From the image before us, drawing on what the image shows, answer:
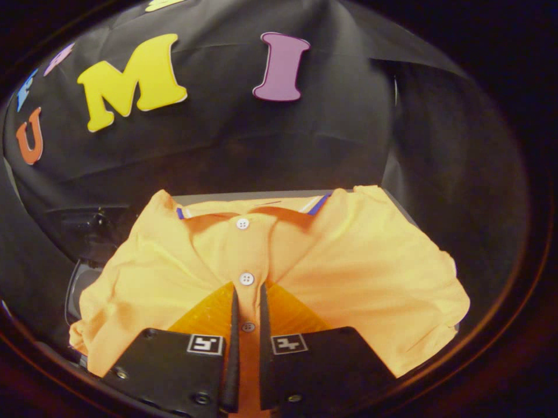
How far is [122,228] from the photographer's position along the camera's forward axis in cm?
25.8

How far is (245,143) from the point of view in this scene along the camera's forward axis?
52.5 cm

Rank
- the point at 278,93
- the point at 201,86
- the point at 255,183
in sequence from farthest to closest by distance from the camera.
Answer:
the point at 255,183, the point at 278,93, the point at 201,86

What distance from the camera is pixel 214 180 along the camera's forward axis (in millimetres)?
588

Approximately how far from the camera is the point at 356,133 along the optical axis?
48.5cm

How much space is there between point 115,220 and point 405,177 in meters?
0.707

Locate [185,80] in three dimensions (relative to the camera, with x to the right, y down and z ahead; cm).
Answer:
(-23.0, -40.4, 33.4)

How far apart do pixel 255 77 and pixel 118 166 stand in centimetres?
55.7

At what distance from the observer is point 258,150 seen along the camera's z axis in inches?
21.62

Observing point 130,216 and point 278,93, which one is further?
point 278,93

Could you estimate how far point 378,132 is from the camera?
45.5cm

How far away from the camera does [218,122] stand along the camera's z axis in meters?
0.459

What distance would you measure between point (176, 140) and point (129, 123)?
184 millimetres

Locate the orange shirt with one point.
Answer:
(351, 261)

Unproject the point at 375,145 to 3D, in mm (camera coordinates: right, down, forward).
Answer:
(301, -219, 485)

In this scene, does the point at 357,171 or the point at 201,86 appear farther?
the point at 357,171

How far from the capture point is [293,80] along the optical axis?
40.1cm

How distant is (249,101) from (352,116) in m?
0.300
